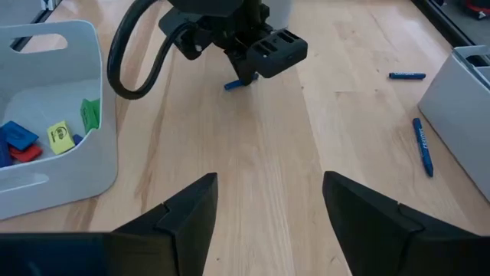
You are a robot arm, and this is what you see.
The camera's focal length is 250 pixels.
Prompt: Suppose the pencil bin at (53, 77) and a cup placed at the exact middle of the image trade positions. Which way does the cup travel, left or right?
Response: Left

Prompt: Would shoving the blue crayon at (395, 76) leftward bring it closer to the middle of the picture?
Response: Yes

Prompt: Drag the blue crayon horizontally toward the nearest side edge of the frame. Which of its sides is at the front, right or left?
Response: Right

